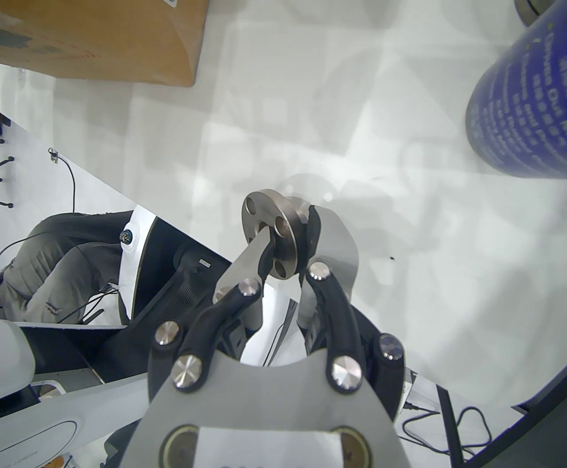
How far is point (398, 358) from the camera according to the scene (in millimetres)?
64

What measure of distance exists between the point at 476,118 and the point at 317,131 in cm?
8.5

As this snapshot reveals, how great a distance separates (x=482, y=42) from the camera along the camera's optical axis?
0.09 meters

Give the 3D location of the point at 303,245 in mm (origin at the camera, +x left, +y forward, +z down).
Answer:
(-15, 122, 10)

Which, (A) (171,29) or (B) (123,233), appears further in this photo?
(B) (123,233)

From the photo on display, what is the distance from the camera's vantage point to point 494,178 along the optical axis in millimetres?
105

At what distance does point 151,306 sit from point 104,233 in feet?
1.19

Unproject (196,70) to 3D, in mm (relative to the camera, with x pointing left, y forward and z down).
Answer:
(67, 168, -131)

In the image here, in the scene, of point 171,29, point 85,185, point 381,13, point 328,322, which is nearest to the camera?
point 328,322

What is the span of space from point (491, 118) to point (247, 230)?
14.4 centimetres

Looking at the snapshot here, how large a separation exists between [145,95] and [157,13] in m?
0.10

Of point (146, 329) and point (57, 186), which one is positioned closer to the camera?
point (146, 329)

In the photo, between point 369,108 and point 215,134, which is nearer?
point 369,108

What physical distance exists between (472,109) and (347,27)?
8.6 cm

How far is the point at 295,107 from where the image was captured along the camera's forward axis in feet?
0.47

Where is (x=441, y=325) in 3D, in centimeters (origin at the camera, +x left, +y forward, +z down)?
(-10.7, 13.1, 6.3)

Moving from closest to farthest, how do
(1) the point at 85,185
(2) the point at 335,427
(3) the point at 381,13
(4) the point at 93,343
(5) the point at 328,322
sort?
(2) the point at 335,427 → (5) the point at 328,322 → (3) the point at 381,13 → (4) the point at 93,343 → (1) the point at 85,185

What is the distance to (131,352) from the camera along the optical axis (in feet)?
1.81

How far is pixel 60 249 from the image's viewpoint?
2.208 ft

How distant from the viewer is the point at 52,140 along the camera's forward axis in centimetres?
30.6

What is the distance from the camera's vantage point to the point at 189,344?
0.07 meters

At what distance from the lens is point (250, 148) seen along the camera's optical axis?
16.3 cm

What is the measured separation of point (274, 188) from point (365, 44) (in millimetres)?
106
